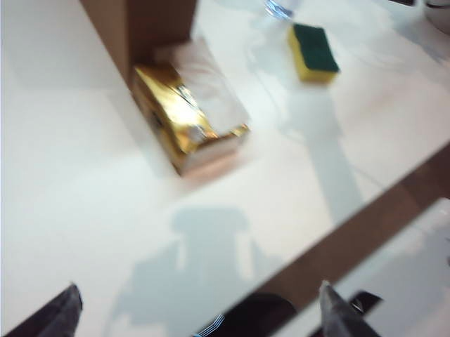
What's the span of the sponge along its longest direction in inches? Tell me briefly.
The actual length of the sponge is close to 4.4 in.
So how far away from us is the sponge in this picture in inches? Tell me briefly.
Looking through the camera, the sponge is about 21.9 in away.
